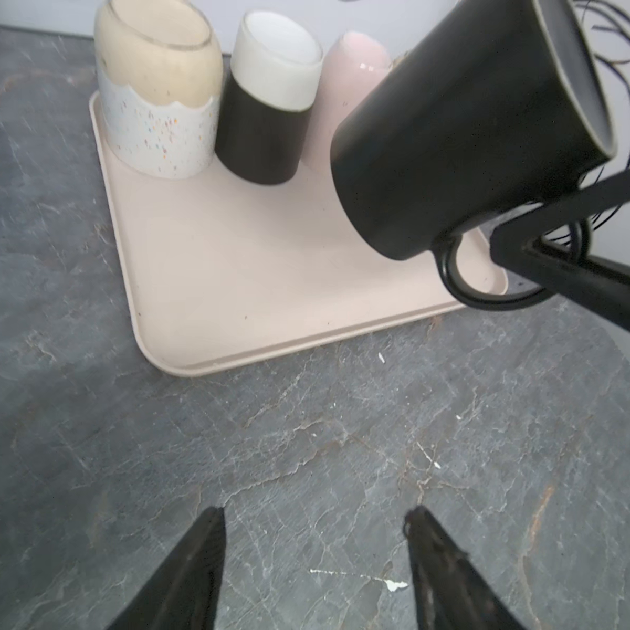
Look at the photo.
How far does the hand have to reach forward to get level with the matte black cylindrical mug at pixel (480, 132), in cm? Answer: 8.4 centimeters.
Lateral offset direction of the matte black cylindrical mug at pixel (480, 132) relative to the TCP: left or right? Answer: Right.
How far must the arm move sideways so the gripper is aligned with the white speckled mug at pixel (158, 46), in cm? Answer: 10.1 centimeters left.
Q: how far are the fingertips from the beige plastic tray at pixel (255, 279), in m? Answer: 0.220 meters.
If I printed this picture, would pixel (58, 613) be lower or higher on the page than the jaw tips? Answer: Lower.
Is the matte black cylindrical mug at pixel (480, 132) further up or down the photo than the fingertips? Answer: Up.
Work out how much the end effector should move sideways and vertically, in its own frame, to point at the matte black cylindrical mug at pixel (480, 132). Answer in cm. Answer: 6.2 centimeters right and 8.7 centimeters up.
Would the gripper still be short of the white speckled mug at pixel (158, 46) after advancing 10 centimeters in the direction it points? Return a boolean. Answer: True
